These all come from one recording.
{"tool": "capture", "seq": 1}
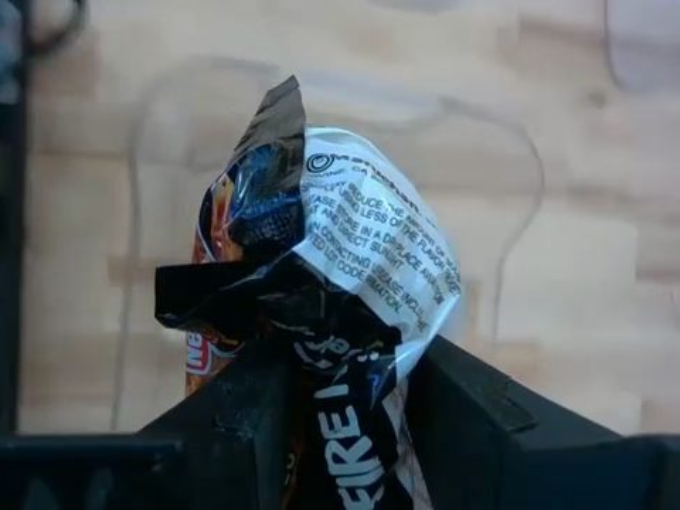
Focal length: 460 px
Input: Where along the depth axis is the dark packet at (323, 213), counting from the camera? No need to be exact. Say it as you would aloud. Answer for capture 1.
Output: Nine centimetres.
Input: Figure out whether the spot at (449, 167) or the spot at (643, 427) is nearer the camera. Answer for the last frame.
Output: The spot at (449, 167).
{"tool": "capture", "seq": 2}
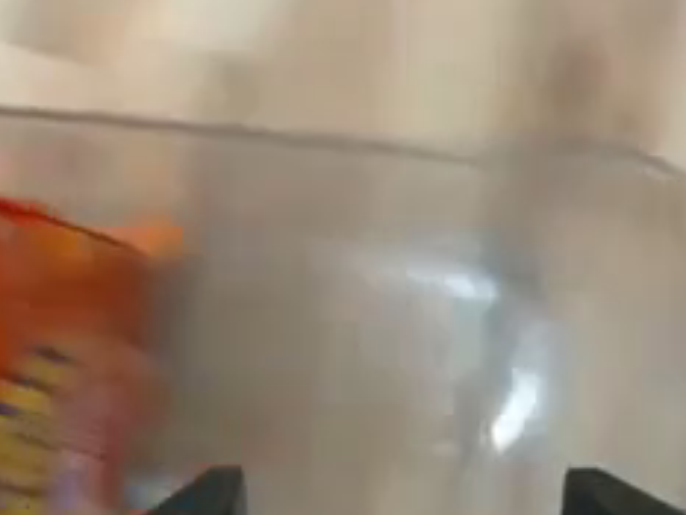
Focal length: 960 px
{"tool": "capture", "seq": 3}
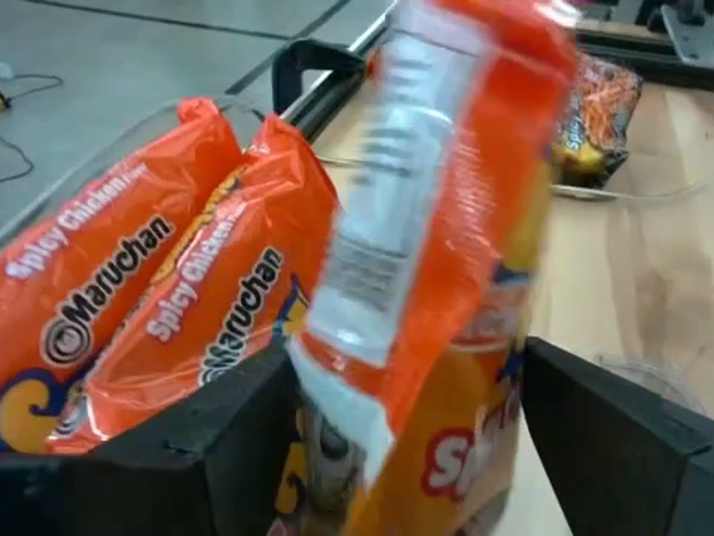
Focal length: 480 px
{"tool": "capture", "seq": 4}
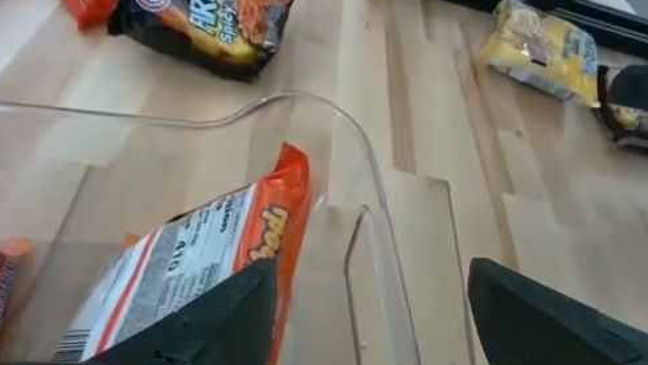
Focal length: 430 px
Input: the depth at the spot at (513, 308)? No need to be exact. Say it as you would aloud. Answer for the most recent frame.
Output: Eight centimetres.
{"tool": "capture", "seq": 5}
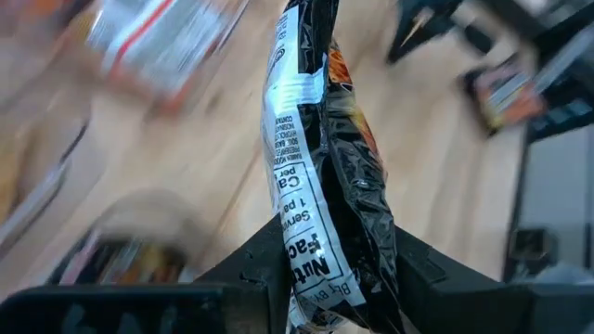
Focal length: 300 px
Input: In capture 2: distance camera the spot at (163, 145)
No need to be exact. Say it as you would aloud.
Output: Thirty-one centimetres.
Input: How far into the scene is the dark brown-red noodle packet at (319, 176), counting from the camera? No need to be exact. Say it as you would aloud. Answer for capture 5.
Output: Eight centimetres.
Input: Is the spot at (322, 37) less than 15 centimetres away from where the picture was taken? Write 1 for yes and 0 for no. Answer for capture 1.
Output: 0
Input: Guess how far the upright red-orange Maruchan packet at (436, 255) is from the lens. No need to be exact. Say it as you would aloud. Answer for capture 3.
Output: Eight centimetres.
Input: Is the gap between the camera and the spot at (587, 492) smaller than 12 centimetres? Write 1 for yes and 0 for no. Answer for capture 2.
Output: 1
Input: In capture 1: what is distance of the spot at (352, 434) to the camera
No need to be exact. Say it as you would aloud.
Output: Eight centimetres.
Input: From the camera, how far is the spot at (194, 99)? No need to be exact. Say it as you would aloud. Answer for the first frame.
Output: Twenty-six centimetres.
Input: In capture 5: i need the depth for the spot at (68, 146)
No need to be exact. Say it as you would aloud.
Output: Twenty-seven centimetres.
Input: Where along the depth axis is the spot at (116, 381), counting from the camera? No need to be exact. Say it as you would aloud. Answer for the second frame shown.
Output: Twenty-six centimetres.
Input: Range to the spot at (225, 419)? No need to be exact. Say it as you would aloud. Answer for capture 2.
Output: Thirty centimetres.
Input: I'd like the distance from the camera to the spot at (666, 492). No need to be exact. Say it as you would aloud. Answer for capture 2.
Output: Thirty centimetres.
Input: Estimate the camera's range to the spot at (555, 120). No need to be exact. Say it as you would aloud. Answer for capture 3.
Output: Eight centimetres.
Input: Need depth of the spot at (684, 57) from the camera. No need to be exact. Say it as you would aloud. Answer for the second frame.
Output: Thirty-two centimetres.
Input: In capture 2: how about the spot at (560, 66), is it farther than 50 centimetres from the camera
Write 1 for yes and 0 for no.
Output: 0
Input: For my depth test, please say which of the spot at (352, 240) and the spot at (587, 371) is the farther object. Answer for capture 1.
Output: The spot at (587, 371).
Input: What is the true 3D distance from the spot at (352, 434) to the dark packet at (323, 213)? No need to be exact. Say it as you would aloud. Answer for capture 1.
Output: Four centimetres.
